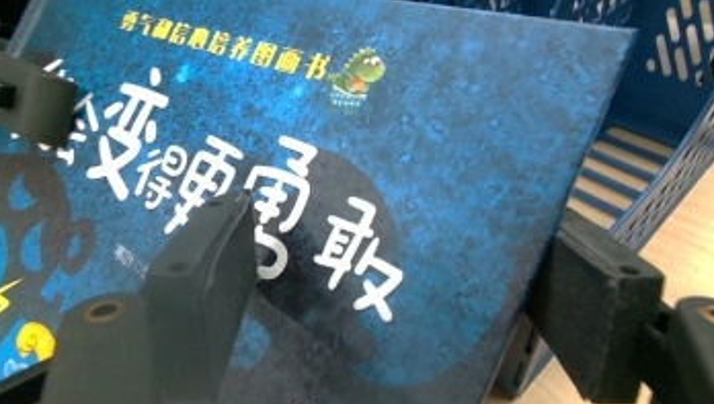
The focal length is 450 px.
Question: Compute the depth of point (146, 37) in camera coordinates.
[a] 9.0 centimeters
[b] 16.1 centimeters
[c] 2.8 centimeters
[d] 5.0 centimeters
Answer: b

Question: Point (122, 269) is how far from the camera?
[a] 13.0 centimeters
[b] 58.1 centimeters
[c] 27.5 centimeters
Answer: a

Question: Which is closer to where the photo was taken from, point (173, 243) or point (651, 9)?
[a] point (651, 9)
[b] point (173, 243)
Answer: b

